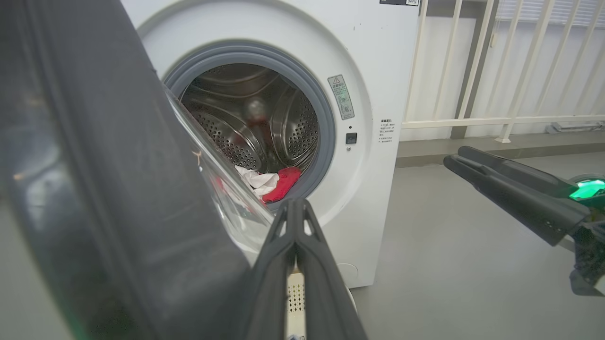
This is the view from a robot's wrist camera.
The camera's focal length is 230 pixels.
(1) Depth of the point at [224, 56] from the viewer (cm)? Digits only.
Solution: 34.7
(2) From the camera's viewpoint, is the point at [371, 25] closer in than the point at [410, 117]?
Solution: yes
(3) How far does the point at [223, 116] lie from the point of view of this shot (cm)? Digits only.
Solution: 73.8
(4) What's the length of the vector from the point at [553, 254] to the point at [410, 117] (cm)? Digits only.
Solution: 91.5
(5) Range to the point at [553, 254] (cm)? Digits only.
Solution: 69.0
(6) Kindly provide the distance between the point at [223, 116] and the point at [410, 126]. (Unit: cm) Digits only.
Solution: 108.5
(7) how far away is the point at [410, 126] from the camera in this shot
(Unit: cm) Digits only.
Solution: 135.4
